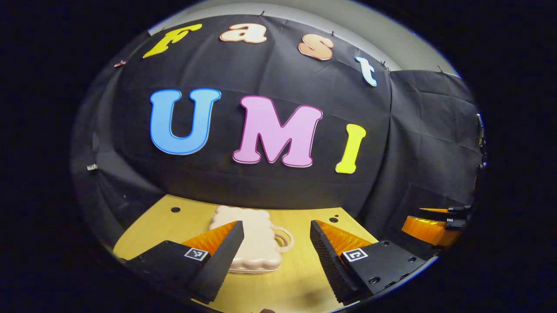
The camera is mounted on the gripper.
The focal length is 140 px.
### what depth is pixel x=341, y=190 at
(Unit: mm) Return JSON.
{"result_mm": 790}

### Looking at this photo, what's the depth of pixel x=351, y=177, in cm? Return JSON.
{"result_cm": 77.3}

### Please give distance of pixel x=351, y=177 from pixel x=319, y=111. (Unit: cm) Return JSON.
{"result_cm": 49.1}

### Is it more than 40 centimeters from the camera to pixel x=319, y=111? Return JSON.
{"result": true}

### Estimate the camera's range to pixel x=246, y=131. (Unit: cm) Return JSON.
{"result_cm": 55.1}

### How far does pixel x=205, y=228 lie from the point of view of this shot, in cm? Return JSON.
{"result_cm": 51.8}

